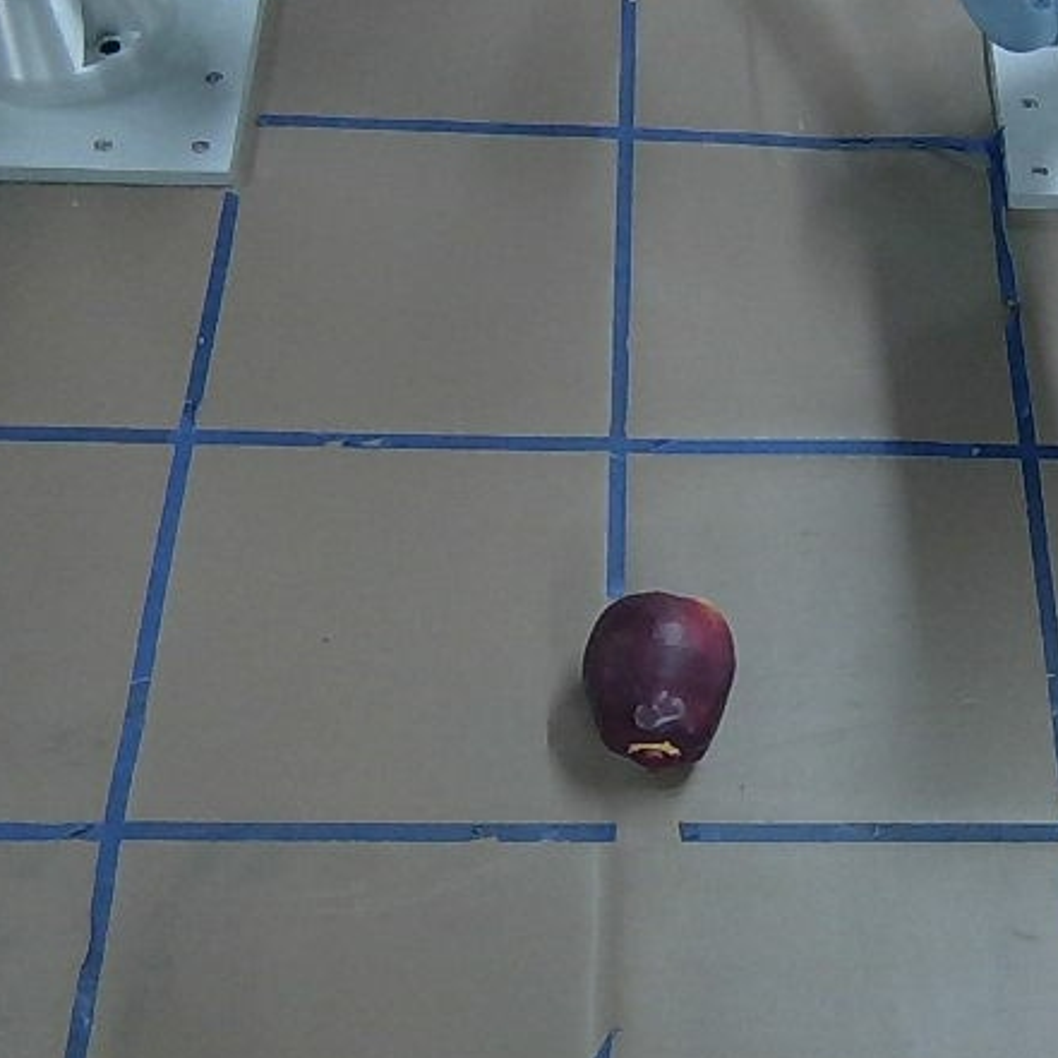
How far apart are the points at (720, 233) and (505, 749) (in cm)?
37.4
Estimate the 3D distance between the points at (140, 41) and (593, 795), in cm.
58.7
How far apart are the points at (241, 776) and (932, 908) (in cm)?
36.1
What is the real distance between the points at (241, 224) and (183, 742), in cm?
35.2
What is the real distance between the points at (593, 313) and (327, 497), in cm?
19.9
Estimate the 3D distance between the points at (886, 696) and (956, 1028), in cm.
18.0
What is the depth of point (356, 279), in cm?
102.9
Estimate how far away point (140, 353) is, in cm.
98.7
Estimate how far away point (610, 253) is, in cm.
103.5
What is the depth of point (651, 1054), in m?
0.798
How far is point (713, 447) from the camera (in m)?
0.971
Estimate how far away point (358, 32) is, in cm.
113.1
